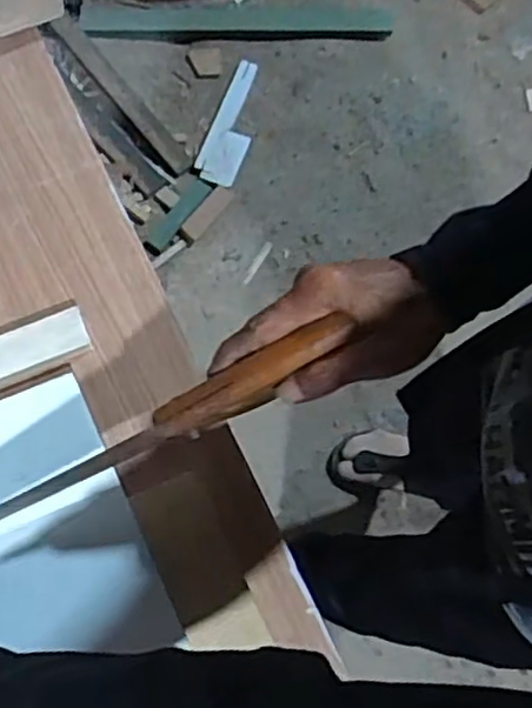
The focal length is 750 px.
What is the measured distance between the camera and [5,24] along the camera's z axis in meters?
0.61

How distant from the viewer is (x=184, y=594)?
52.0 centimetres

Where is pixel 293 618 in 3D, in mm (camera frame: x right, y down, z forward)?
(14, 183, 540)

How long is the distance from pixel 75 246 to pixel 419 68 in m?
1.21

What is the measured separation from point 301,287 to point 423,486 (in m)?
0.95

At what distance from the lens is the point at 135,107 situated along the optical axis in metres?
1.50

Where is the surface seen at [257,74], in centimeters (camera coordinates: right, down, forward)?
(-2.8, -56.6, 153.1)

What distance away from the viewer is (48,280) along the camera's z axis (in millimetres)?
590

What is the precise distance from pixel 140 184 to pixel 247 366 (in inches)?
41.85

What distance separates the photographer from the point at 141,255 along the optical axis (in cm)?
60.7

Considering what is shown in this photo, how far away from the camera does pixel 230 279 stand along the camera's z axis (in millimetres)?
1415

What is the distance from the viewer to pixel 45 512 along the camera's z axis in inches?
20.17

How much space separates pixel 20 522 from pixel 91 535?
0.165 ft

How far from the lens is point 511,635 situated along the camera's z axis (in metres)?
0.70

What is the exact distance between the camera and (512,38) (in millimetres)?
1641

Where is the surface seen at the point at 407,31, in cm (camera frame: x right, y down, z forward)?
(27.7, -66.8, 161.7)
